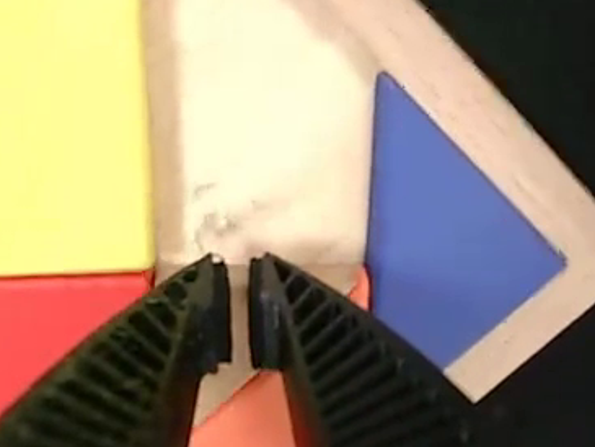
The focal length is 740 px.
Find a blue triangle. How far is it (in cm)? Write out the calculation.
Location: (455, 258)
Edge pixels: (369, 269), (477, 167)
Apparent size = sqrt((477 - 369)**2 + (269 - 167)**2) = 149 px
True size ~ 2.7 cm
Distance from the camera = focal length * true size / apparent size = 740 * 2.7 / 149 = 13.4 cm
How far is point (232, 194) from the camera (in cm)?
13.3
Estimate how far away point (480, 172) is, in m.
0.133
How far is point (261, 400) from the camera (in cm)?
14.4
